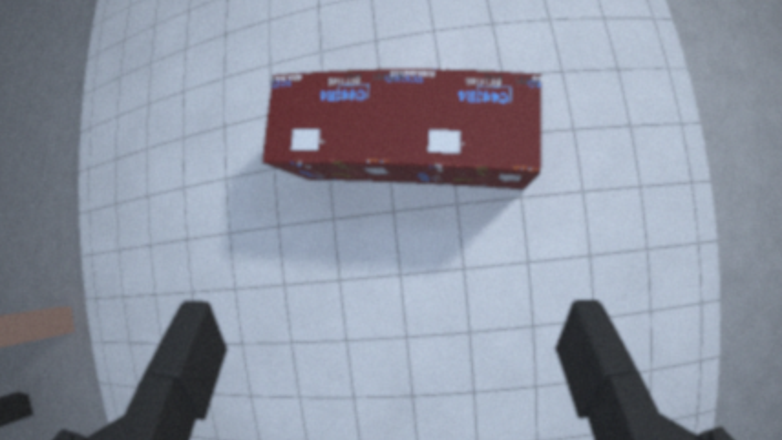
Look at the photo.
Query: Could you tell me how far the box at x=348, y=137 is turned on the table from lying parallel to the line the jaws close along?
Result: 4°
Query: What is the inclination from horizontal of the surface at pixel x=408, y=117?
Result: 0°
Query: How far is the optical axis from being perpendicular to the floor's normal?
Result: 78°
